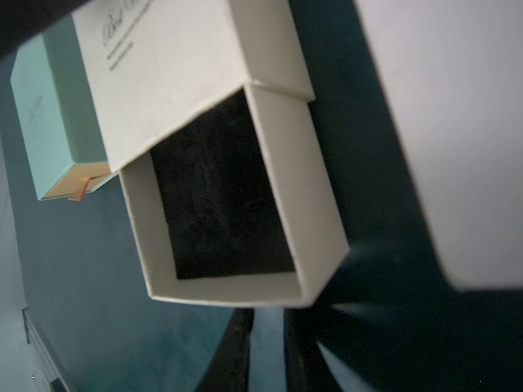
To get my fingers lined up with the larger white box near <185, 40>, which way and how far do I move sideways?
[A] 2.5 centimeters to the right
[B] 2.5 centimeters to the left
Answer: B
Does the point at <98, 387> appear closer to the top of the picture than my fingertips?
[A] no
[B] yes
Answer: A
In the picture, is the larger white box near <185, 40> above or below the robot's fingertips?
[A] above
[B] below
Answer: A
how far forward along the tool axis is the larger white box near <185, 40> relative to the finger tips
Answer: 1.4 centimeters
